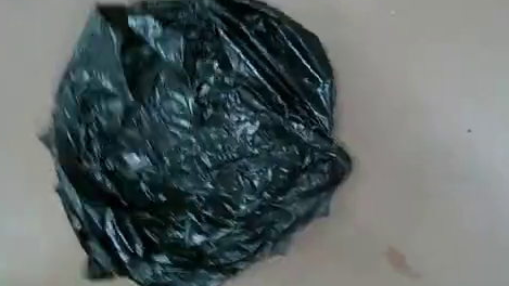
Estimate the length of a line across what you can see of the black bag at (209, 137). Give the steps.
True span ≈ 32.9 cm
Endpoints: (56, 168), (332, 114)
Span in pixels = √((332 - 56)² + (168 - 114)²) = 281 px
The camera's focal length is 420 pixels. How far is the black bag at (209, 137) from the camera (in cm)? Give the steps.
Distance from the camera = focal length · true span / span in pixels = 420 · 32.9 / 281 = 49.2 cm
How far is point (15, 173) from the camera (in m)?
0.547
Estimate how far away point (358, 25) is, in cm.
46.5
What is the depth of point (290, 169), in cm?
51.1
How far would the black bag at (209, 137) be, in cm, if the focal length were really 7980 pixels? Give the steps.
Distance from the camera = focal length · true span / span in pixels = 7980 · 32.9 / 281 = 934.3 cm
